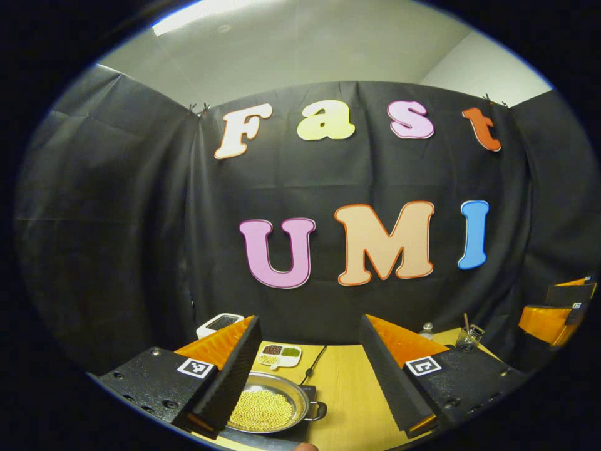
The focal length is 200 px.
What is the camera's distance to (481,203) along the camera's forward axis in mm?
529

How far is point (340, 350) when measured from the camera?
0.603 meters

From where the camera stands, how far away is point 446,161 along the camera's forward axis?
22.74 inches

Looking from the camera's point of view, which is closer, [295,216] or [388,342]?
[388,342]

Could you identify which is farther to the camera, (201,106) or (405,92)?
(201,106)

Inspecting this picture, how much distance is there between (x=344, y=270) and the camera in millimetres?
641

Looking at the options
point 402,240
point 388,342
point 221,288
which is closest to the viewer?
point 388,342

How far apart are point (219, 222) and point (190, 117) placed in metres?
0.705

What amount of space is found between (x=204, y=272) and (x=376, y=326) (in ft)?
2.662

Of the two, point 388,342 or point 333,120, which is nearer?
point 388,342

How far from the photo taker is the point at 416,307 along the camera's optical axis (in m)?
0.585

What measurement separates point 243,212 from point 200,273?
36.3 cm

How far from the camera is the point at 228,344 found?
0.092 meters

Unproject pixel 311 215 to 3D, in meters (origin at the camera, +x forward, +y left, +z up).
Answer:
(0.672, -0.037, 0.037)

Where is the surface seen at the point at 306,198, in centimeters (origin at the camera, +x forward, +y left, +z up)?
(68.0, -2.0, 10.6)

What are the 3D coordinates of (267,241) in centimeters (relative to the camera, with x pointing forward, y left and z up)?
(70.5, 12.0, -6.4)

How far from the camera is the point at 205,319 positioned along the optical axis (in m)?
0.748

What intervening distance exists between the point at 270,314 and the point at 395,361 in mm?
721

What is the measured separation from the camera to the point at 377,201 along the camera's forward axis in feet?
2.073

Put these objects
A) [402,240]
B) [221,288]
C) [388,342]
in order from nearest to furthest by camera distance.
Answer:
[388,342] < [402,240] < [221,288]

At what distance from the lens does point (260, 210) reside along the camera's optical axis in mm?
722

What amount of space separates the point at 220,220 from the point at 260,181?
9.45 inches

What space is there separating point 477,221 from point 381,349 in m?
0.773
